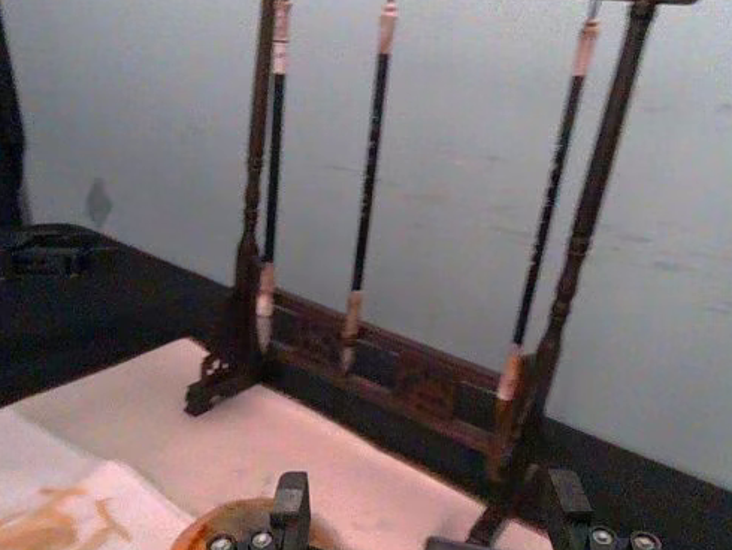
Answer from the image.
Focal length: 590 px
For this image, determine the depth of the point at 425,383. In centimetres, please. It's roughly 41.0 centimetres from the lens.
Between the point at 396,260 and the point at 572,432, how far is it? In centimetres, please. Estimated: 23.8 centimetres.
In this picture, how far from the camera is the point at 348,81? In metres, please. 0.591 metres or so.
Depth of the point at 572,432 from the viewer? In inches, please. The point at 572,432 sits about 20.2 inches away.
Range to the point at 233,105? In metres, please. I'd estimate 0.690 metres.
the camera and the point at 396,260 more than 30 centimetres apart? Yes
